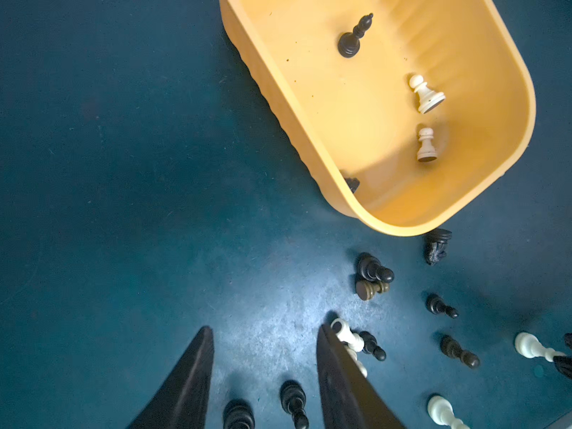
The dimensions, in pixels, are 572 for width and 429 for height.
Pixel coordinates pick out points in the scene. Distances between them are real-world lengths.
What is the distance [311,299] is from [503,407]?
0.219m

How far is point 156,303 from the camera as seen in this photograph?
0.606 ft

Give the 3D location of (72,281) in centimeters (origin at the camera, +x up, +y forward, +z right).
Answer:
(-4.8, 17.0, -16.4)

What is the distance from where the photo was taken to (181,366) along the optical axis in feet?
0.234

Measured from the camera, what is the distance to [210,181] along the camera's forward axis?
19.5cm

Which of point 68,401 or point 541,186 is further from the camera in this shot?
point 541,186

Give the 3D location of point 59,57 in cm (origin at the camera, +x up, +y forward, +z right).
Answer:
(11.5, 16.9, -17.8)

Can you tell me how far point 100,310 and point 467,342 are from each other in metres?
0.327

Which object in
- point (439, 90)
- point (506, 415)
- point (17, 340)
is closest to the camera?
point (17, 340)

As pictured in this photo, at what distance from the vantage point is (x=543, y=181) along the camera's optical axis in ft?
0.889

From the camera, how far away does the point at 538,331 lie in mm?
268

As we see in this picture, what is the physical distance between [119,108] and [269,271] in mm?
175

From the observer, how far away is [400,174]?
0.229 m

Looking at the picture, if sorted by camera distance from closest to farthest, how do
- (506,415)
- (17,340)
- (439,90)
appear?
(17,340) → (439,90) → (506,415)

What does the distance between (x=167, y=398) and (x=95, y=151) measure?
0.189 m

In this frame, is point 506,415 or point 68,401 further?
point 506,415

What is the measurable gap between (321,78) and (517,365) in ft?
1.054

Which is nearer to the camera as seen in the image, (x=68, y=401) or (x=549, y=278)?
(x=68, y=401)

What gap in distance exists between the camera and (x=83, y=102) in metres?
0.173

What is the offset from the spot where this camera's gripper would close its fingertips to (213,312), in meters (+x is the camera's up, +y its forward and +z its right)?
(-0.027, 0.099, -0.051)

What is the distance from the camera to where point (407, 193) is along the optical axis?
220 mm

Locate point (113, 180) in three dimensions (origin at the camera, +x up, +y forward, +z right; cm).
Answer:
(2.5, 17.8, -13.7)

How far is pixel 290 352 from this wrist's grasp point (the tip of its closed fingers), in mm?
130

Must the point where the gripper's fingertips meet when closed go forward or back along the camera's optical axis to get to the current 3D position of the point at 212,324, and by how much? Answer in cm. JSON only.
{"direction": "forward", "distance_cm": 9.9}

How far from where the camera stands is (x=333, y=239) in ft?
0.720

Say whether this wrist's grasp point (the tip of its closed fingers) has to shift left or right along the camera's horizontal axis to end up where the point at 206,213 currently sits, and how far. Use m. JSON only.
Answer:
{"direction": "left", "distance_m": 0.058}

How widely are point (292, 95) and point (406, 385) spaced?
0.831 feet
